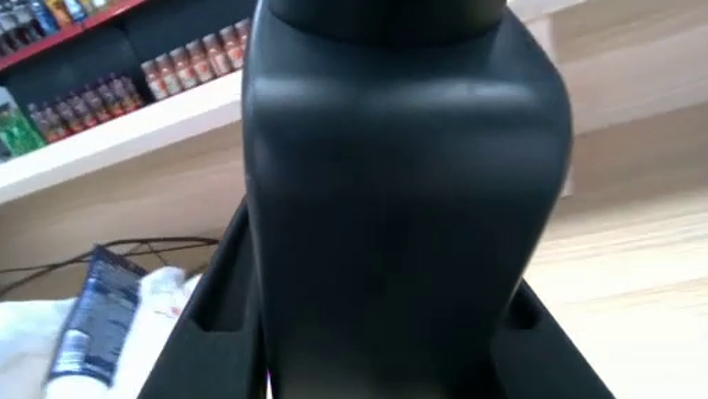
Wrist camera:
viewer distance to the spot at (x=399, y=360) ... 7.4 centimeters
foreground pick, the spot at (x=583, y=272) vs the spot at (x=474, y=149) ... the spot at (x=474, y=149)
the spot at (x=137, y=2) distance from lens ... 169.5 centimeters
measured distance the spot at (x=137, y=2) to the spot at (x=399, y=360) ... 198.2 centimeters
the spot at (x=364, y=297) vs the spot at (x=658, y=377) farther ... the spot at (x=658, y=377)
the spot at (x=223, y=205) distance to camera ... 58.0 centimeters
